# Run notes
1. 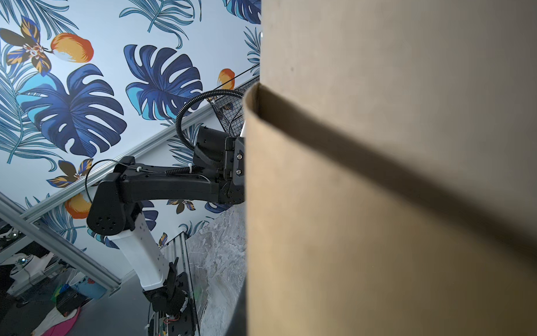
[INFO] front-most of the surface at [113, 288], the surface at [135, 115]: The surface at [135, 115]
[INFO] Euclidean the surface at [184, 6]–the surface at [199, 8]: 4.4 cm
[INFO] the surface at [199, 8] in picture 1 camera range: 62.6 cm
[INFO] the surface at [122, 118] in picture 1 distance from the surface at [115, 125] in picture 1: 2.9 cm
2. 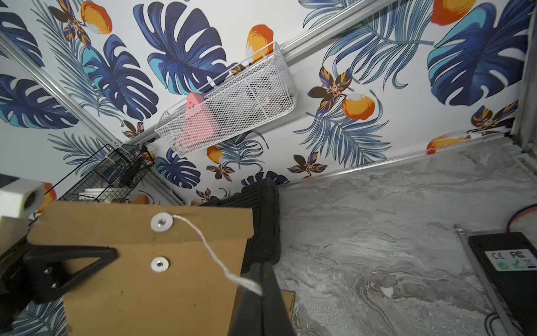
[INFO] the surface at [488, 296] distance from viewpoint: 33.0 cm
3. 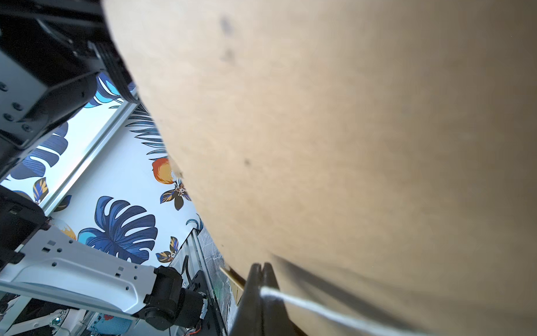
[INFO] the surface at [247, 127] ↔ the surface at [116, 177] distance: 68.5 cm
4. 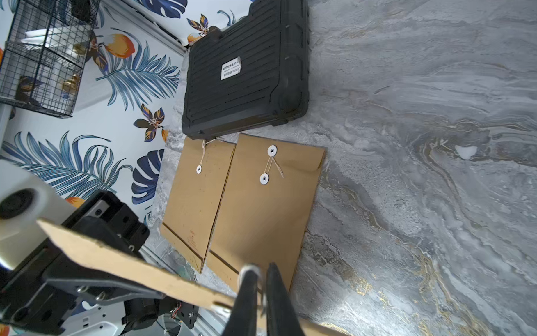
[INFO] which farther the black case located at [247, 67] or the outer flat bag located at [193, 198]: The outer flat bag
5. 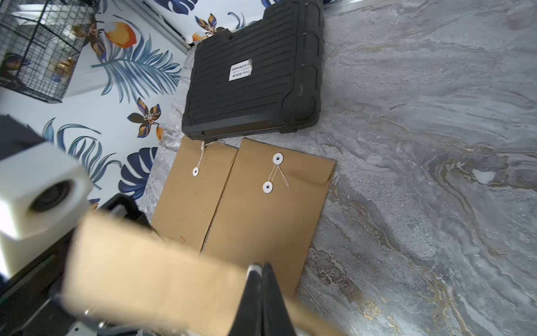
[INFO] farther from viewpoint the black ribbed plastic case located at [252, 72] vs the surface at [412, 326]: The black ribbed plastic case located at [252, 72]
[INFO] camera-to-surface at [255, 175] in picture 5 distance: 45.8 cm
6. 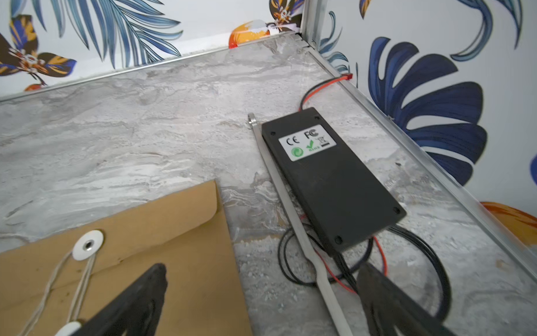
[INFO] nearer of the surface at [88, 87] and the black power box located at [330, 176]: The black power box located at [330, 176]
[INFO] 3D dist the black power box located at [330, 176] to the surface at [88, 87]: 40.4 cm
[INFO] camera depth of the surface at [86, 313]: 14.7 cm
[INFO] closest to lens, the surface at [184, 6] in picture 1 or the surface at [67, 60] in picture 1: The surface at [67, 60] in picture 1
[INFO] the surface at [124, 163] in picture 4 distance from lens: 68.1 cm
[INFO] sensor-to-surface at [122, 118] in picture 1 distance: 61.7 cm
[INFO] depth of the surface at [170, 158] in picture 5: 64.3 cm
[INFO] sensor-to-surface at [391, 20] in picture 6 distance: 25.5 cm
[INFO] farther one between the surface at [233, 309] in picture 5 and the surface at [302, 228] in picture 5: The surface at [302, 228] in picture 5
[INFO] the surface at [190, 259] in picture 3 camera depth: 62.4 cm
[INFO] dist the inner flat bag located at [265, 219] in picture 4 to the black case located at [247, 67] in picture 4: 31.8 cm
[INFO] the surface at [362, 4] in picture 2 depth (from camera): 40.8 cm
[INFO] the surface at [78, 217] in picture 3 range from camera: 53.9 cm
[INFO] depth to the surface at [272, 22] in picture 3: 3.7 cm
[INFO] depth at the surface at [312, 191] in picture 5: 38.5 cm
